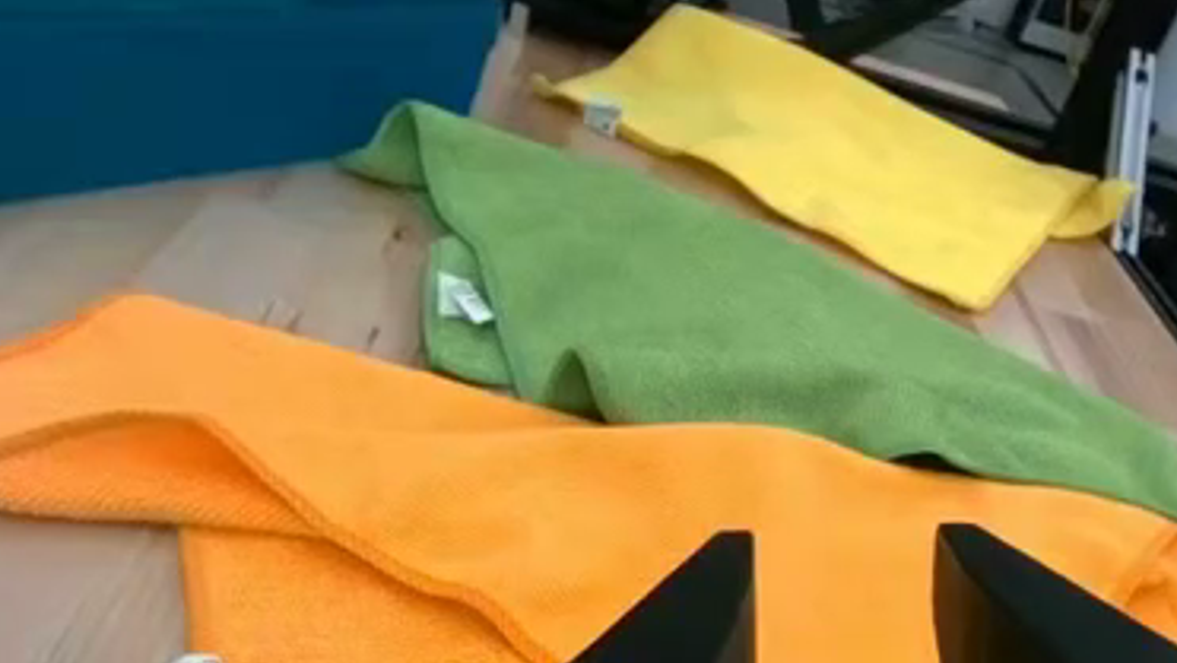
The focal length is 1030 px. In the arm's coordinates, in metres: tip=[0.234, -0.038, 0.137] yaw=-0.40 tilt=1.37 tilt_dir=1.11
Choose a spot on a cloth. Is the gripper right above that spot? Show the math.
Cloth: pixel (683, 318)
Going straight down, the gripper lands: below the image
Gap right in the image ≈ 0.004 m
Gap up in the image ≈ 0.304 m
Image right, in the arm's axes = (cos(yaw), sin(yaw)) = (cos(-0.40), sin(-0.40)) = (0.921, -0.389)
Image up, in the arm's axes = (-sin(yaw), cos(yaw)) = (0.389, 0.921)
Move = gap right × image right + gap up × image up = 0.004 × (0.921, -0.389) + 0.304 × (0.389, 0.921) = (0.122, 0.278) m
Goal = tip + move = (0.234, -0.038) + (0.122, 0.278) = (0.356, 0.240) m
Length of the move = √(0.122² + 0.278²) = 0.304 m
Lined up (within 0.02 m)? 0.304 ≥ 0.02, so no
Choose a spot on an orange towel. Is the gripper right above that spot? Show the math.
Orange towel: pixel (436, 528)
Going straight down, the gripper lands: below the image
Gap right in the image ≈ -0.058 m
Gap up in the image ≈ 0.136 m
Image right, in the arm's axes = (cos(yaw), sin(yaw)) = (cos(-0.40), sin(-0.40)) = (0.921, -0.389)
Image up, in the arm's axes = (-sin(yaw), cos(yaw)) = (0.389, 0.921)
Move = gap right × image right + gap up × image up = -0.058 × (0.921, -0.389) + 0.136 × (0.389, 0.921) = (-0.001, 0.148) m
Goal = tip + move = (0.234, -0.038) + (-0.001, 0.148) = (0.233, 0.110) m
Length of the move = √((-0.001)² + 0.148²) = 0.148 m
Lined up (within 0.02 m)? 0.148 ≥ 0.02, so no
